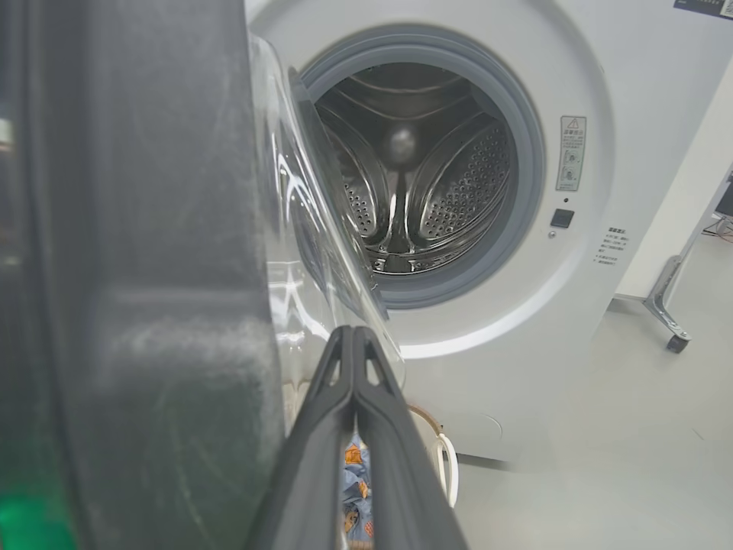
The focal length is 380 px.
How far into the scene is the point at (x=718, y=305), counting from the camera? Measure in mm. Digits only.
=> 1396
At what distance from the camera does the bare drum at (x=421, y=184) appear? Measure in mm. Digits only.
=> 762
am i right that the point at (x=709, y=463) is further from camera than the point at (x=579, y=192)
=> Yes
the camera and the point at (x=716, y=412) less than 600 mm apart?
=> No
